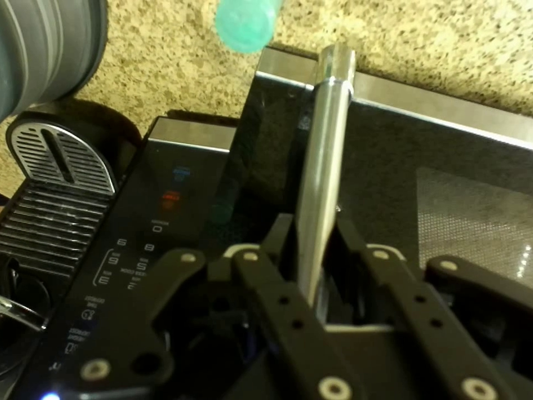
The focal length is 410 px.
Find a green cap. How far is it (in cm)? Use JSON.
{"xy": [246, 23], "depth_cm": 15.3}
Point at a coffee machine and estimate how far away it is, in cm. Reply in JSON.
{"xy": [46, 221], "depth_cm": 36.2}
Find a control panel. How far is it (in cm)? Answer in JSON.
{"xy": [156, 221], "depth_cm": 26.6}
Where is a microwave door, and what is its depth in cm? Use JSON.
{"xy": [378, 133], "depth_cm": 21.4}
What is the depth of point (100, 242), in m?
0.257
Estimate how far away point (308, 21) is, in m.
0.264
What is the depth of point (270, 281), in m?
0.108
